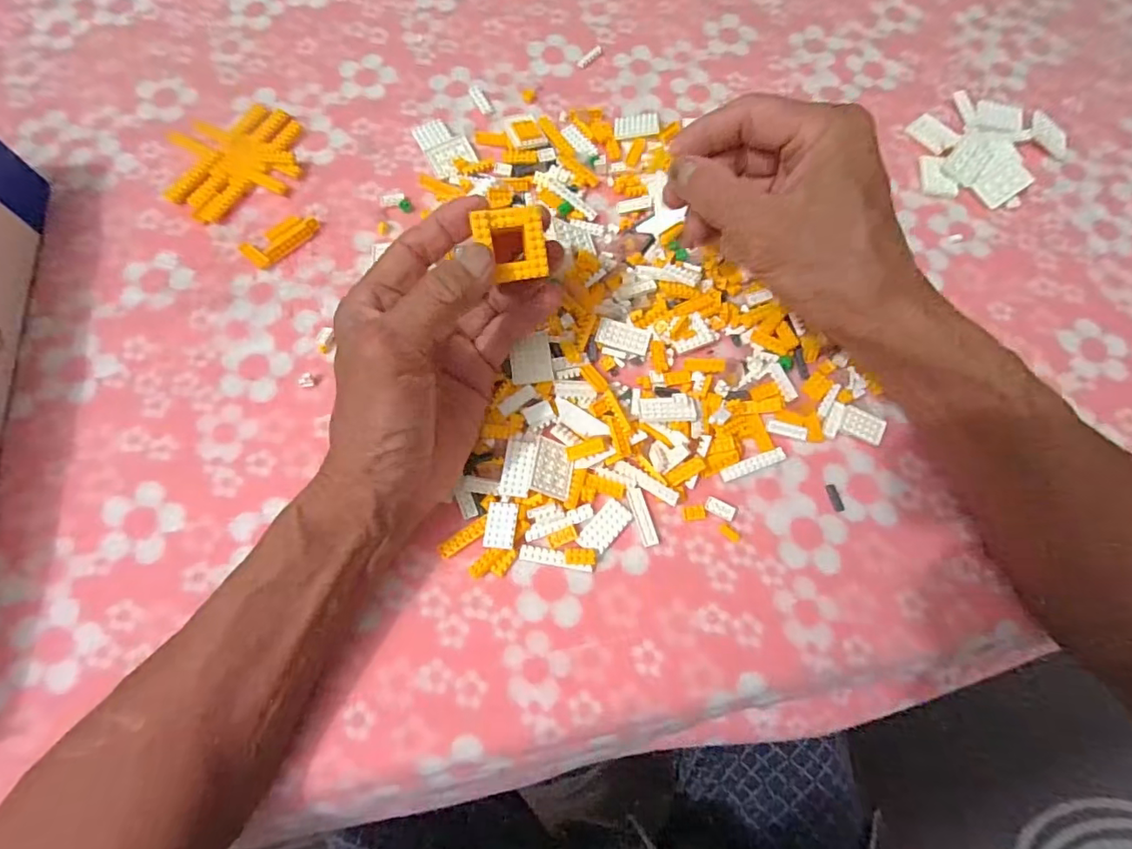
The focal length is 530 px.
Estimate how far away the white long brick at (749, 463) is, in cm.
30.5
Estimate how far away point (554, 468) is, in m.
0.29
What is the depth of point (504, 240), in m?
0.24
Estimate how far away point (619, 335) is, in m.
0.32
